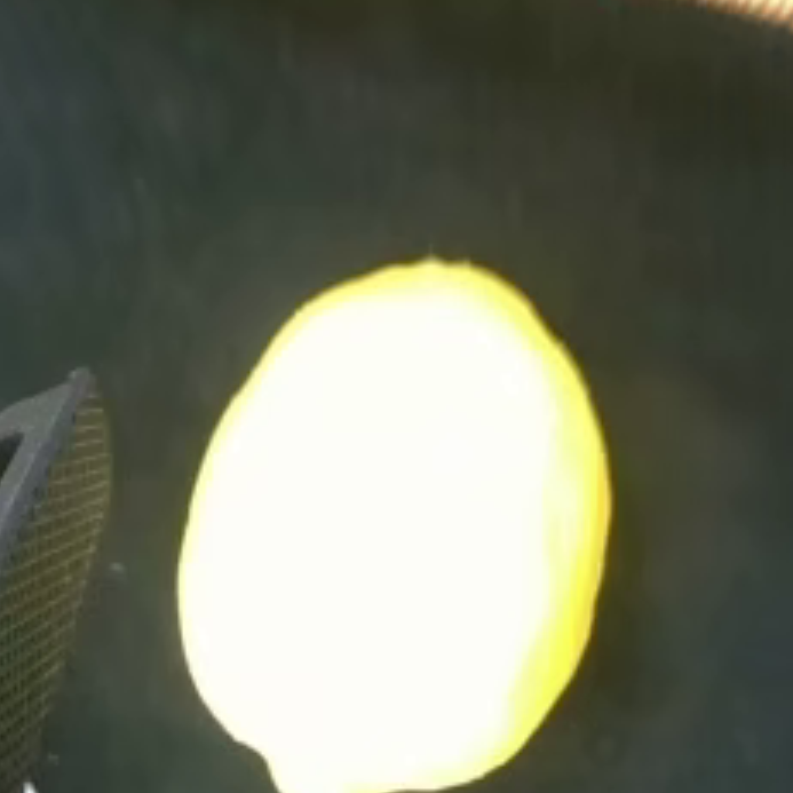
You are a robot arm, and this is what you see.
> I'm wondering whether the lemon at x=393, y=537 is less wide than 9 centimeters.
Yep.
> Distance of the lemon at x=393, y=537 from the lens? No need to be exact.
6 inches.
